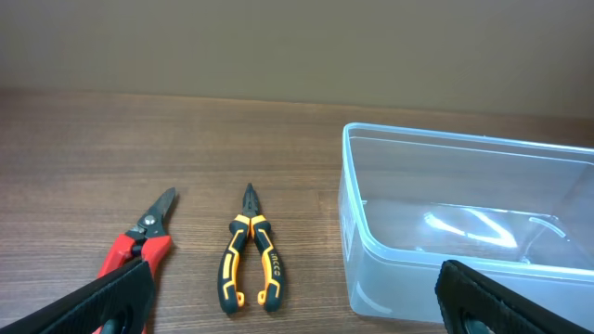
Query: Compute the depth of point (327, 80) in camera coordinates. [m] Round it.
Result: 0.60 m, roughly.
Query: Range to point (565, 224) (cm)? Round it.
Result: Close to 37 cm.
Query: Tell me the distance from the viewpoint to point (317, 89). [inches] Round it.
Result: Somewhere near 24 in.
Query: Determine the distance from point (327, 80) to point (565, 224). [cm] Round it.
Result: Approximately 44 cm.
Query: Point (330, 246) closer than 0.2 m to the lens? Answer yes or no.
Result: no
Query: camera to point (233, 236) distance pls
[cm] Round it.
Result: 32 cm.
